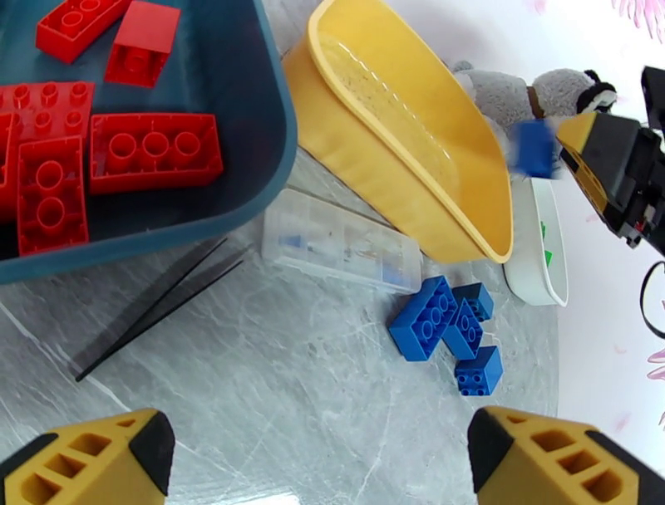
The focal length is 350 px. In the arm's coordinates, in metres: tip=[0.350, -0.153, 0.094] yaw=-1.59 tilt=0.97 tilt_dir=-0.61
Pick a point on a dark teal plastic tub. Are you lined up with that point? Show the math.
Dark teal plastic tub: pixel (223, 71)
Where the gripper would land if lowered vertically: (214, 397)
Offset right in the picture ~ -0.027 m (measured parallel to the ground, though from here the point appears right of the landing spot)
Offset up in the picture ~ 0.161 m
Picture right, in the arm's axes = (cos(yaw), sin(yaw)) = (cos(-1.59), sin(-1.59)) = (-0.019, -1.000)
Picture up, in the arm's axes = (-sin(yaw), cos(yaw)) = (1.000, -0.019)
Move = offset right * picture right + offset up * picture up = -0.027 * (-0.019, -1.000) + 0.161 * (1.000, -0.019) = (0.162, 0.024) m
Goal = tip + move = (0.350, -0.153) + (0.162, 0.024) = (0.512, -0.129) m
Length of the move = sqrt(0.162**2 + 0.024**2) = 0.164 m
Lined up (within 0.02 m)? 0.164 >= 0.02, so no
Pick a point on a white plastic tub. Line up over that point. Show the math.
White plastic tub: pixel (541, 285)
Where the gripper would land if lowered vertically: (214, 397)
Offset right in the picture ~ 0.370 m
Offset up in the picture ~ 0.093 m
Picture right, in the arm's axes = (cos(yaw), sin(yaw)) = (cos(-1.59), sin(-1.59)) = (-0.019, -1.000)
Picture up, in the arm's axes = (-sin(yaw), cos(yaw)) = (1.000, -0.019)
Move = offset right * picture right + offset up * picture up = 0.370 * (-0.019, -1.000) + 0.093 * (1.000, -0.019) = (0.086, -0.372) m
Goal = tip + move = (0.350, -0.153) + (0.086, -0.372) = (0.436, -0.525) m
Length of the move = sqrt(0.086**2 + (-0.372)**2) = 0.382 m
Lined up already (within 0.02 m)? 0.382 >= 0.02, so no
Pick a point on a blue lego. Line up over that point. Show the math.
Blue lego: pixel (419, 326)
Where the gripper would land if lowered vertically: (214, 397)
Offset right in the picture ~ 0.137 m
Offset up in the picture ~ 0.043 m
Picture right, in the arm's axes = (cos(yaw), sin(yaw)) = (cos(-1.59), sin(-1.59)) = (-0.019, -1.000)
Picture up, in the arm's axes = (-sin(yaw), cos(yaw)) = (1.000, -0.019)
Move = offset right * picture right + offset up * picture up = 0.137 * (-0.019, -1.000) + 0.043 * (1.000, -0.019) = (0.040, -0.138) m
Goal = tip + move = (0.350, -0.153) + (0.040, -0.138) = (0.390, -0.291) m
Length of the move = sqrt(0.040**2 + (-0.138)**2) = 0.144 m
Lined up already (within 0.02 m)? 0.144 >= 0.02, so no
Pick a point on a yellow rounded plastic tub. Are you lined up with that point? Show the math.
Yellow rounded plastic tub: pixel (440, 200)
Where the gripper would land if lowered vertically: (214, 397)
Offset right in the picture ~ 0.110 m
Offset up in the picture ~ 0.114 m
Picture right, in the arm's axes = (cos(yaw), sin(yaw)) = (cos(-1.59), sin(-1.59)) = (-0.019, -1.000)
Picture up, in the arm's axes = (-sin(yaw), cos(yaw)) = (1.000, -0.019)
Move = offset right * picture right + offset up * picture up = 0.110 * (-0.019, -1.000) + 0.114 * (1.000, -0.019) = (0.112, -0.112) m
Goal = tip + move = (0.350, -0.153) + (0.112, -0.112) = (0.462, -0.265) m
Length of the move = sqrt(0.112**2 + (-0.112)**2) = 0.158 m
Lined up (within 0.02 m)? 0.158 >= 0.02, so no
